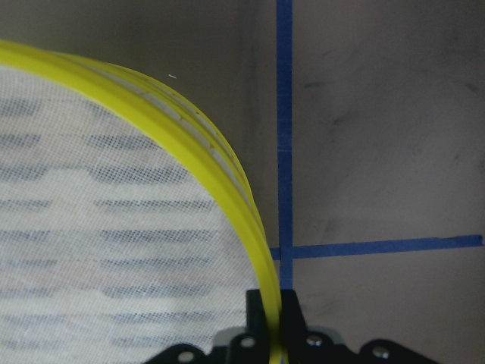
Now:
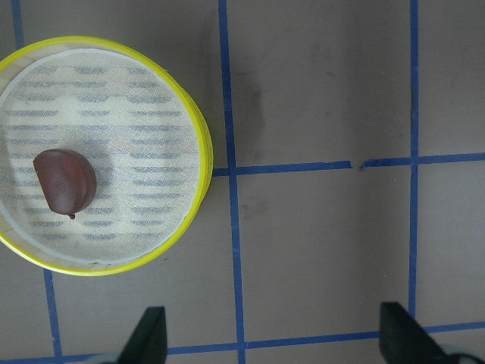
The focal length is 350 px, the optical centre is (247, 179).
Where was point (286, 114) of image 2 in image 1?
[387, 158]
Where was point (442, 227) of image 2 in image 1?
out of view
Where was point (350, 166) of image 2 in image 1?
[480, 242]
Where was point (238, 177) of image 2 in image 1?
[295, 261]
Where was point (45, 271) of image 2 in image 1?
out of view
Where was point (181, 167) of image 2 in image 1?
[214, 312]
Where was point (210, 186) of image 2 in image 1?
hidden
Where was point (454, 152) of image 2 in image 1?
out of view
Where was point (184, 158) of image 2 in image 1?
[221, 296]
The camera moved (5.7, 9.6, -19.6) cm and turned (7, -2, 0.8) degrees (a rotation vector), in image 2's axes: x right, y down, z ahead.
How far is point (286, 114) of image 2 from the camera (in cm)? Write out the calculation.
Same point in image 1: (387, 158)
Lens distortion: small
With the camera's turn undone = (387, 158) rotated by (-7, 2, -0.8) degrees = (401, 199)
Disparity in x = 401 - 286 = 115 px
Pixels from centre = 401 - 247 = 154 px
Depth = (focal length × move right - pixels from centre × move ahead) / disparity = (350 × 5.7 - 154 × (-19.6)) / 115 = (1995 - (-3018.4)) / 115 = 5013.4 / 115 = 43.6 cm
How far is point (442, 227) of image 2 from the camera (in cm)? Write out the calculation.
Same point in image 1: out of view, so can't triangulate
Depth ≈ 46.8 cm
